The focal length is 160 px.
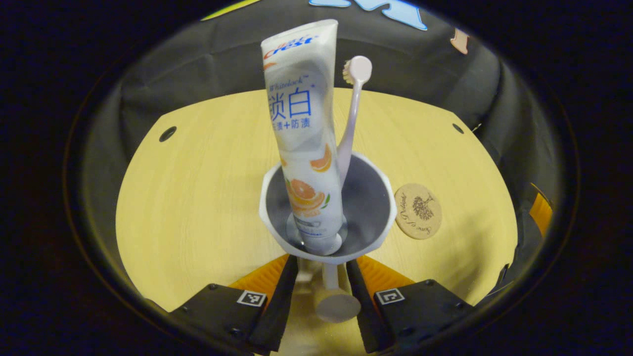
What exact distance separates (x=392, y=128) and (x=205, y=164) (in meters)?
0.377

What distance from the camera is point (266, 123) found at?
0.275m

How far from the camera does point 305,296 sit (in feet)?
0.426

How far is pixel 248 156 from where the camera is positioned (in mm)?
229

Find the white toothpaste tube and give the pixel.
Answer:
(300, 133)

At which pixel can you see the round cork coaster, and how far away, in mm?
(418, 210), 205 mm

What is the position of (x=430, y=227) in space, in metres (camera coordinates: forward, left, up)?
(0.193, -0.179, -0.081)

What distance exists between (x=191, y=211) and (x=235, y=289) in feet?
0.560

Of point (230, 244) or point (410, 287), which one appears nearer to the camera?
point (410, 287)

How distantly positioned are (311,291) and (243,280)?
91 millimetres

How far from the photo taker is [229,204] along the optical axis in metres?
0.185

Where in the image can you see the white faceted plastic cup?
(376, 233)

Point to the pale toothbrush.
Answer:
(352, 114)

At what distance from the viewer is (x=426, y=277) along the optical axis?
0.150m

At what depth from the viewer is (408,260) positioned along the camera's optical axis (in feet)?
0.545

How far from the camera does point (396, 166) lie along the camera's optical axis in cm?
24.5

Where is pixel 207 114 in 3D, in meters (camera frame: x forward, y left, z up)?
(0.288, 0.271, 0.188)

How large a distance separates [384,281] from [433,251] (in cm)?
17.2

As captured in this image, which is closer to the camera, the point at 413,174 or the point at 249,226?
the point at 249,226

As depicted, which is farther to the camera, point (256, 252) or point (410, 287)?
point (256, 252)

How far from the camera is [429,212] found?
0.205 metres
